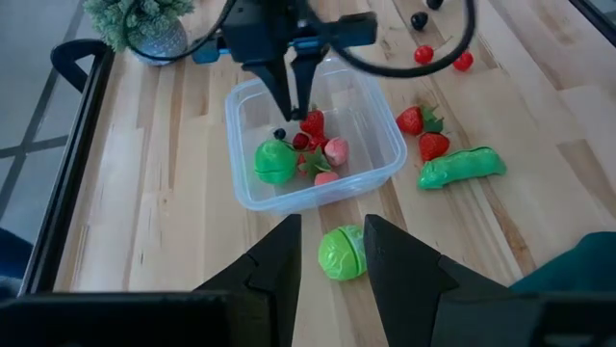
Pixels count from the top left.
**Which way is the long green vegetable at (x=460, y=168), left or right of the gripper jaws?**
right

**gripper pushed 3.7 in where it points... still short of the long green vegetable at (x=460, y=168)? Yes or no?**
Yes.

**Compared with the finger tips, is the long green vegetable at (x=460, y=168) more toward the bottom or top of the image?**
Top.

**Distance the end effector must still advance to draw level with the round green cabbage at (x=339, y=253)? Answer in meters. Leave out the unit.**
0.15

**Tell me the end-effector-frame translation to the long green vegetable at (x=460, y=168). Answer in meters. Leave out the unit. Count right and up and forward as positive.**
[0.14, -0.05, 0.21]

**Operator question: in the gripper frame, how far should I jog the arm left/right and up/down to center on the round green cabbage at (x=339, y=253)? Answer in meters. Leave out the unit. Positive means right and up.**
[0.02, -0.11]

